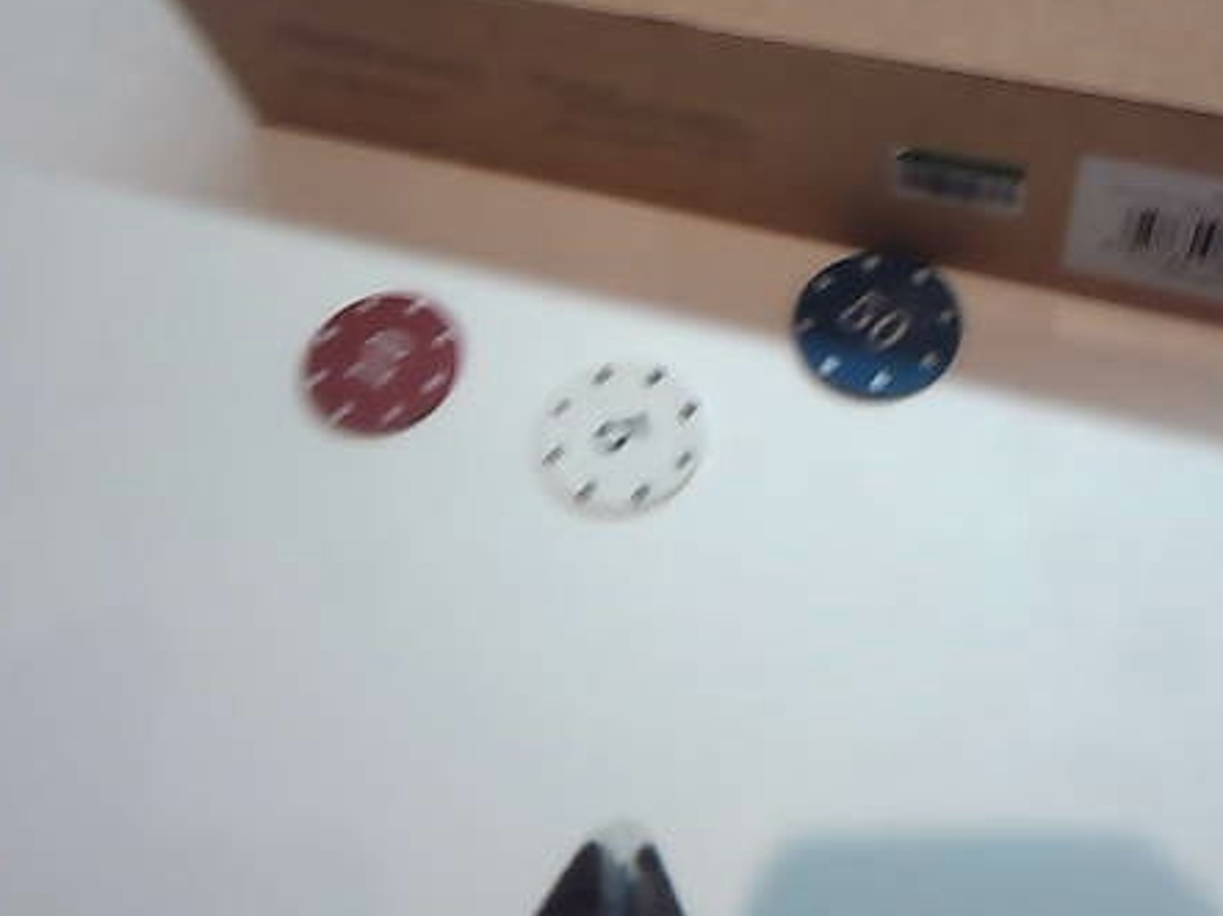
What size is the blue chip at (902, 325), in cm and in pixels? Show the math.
Physical size: about 3.8 cm
Edges: (795, 325), (961, 325)
Apparent size = 961 - 795 = 166 px
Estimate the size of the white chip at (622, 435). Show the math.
Physical size: about 3.5 cm
Edges: (566, 493), (675, 383)
Apparent size = sqrt((675 - 566)^2 + (493 - 383)^2) = 155 px
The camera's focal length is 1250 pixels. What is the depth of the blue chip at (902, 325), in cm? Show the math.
Distance from the camera = focal length * physical size / apparent size = 1250 * 3.8 / 166 = 28.6 cm
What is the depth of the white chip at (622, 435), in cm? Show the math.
Distance from the camera = focal length * physical size / apparent size = 1250 * 3.5 / 155 = 28.2 cm
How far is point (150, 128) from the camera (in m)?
0.346
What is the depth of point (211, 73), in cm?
35.2
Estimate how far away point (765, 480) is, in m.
0.276
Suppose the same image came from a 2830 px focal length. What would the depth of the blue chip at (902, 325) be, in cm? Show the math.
Distance from the camera = focal length * physical size / apparent size = 2830 * 3.8 / 166 = 64.8 cm
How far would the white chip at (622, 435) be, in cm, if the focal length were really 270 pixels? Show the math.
Distance from the camera = focal length * physical size / apparent size = 270 * 3.5 / 155 = 6.1 cm
